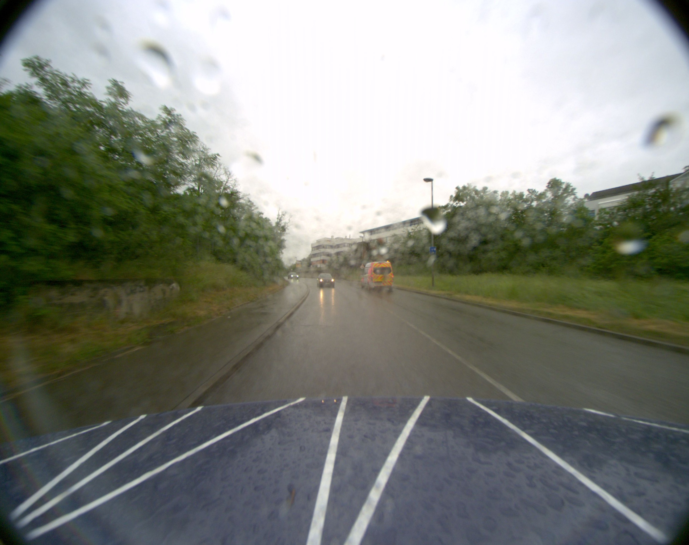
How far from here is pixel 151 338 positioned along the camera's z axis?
5.54 m

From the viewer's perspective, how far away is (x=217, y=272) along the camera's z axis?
501 inches

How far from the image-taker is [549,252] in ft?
68.2

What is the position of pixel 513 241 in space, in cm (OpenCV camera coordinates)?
(1585, -317, 2281)

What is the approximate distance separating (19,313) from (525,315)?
11.5 meters

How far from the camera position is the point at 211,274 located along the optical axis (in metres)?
11.3

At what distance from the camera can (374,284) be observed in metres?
17.8

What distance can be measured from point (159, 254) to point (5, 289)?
3.91 m

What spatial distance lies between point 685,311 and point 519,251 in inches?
756

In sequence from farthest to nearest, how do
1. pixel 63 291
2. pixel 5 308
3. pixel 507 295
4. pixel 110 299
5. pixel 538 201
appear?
pixel 538 201 → pixel 507 295 → pixel 110 299 → pixel 63 291 → pixel 5 308

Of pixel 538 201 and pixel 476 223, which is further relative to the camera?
pixel 538 201

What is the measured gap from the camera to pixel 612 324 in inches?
226

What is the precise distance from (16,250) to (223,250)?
12.1 meters

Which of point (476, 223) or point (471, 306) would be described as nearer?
point (471, 306)

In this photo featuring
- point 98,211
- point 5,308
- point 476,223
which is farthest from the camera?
point 476,223

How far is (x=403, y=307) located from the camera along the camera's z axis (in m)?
11.0

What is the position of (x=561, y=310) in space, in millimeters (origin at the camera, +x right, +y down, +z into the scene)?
(6625, 1097, 7447)

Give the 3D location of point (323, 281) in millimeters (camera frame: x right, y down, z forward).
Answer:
(-2460, 660, 26094)

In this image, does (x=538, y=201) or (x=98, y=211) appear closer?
(x=98, y=211)

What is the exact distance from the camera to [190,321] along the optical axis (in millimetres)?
7086

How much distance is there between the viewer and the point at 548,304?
26.1 ft

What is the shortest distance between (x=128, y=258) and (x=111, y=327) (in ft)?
9.76

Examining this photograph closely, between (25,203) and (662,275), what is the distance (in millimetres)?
27264
